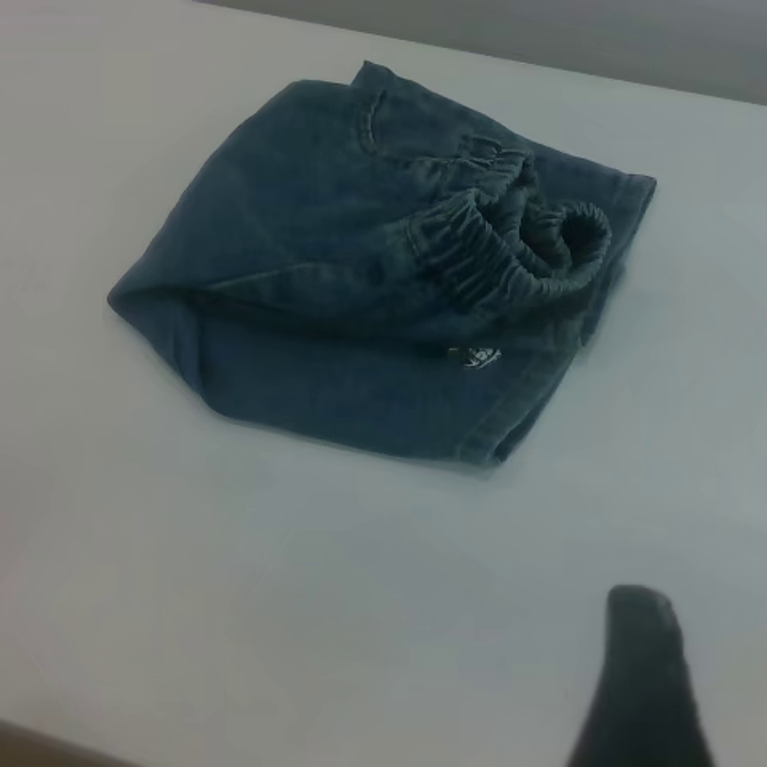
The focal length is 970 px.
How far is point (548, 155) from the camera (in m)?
0.682
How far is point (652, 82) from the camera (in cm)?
84.5
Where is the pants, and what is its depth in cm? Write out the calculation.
Position in the image: (368, 302)
Edge pixels: (184, 191), (577, 354)
Size in the image = sqrt((577 - 184)^2 + (354 - 191)^2) = 425 px
Actual size ≈ 25.7 cm
Distance = focal length * actual size / size in the image = 970 * 25.7 / 425 = 58.7 cm
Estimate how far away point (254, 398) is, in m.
0.544
